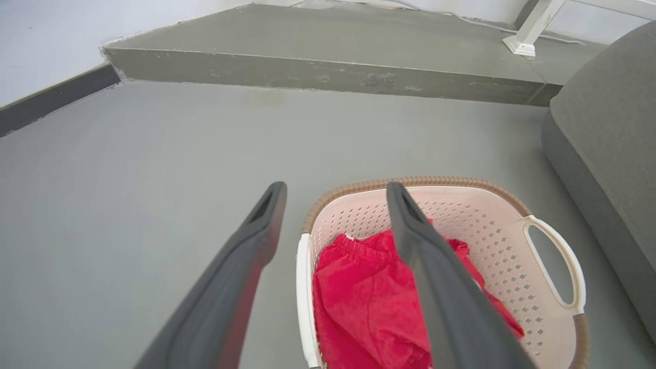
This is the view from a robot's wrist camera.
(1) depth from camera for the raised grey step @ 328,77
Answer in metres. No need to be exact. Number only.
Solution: 0.55
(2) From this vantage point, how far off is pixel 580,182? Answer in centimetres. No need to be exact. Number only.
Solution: 42
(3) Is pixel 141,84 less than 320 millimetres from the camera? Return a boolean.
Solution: false
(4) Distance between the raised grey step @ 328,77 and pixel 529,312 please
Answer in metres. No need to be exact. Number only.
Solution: 0.52
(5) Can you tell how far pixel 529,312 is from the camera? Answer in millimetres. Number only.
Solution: 280
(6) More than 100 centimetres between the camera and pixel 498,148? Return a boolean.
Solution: false
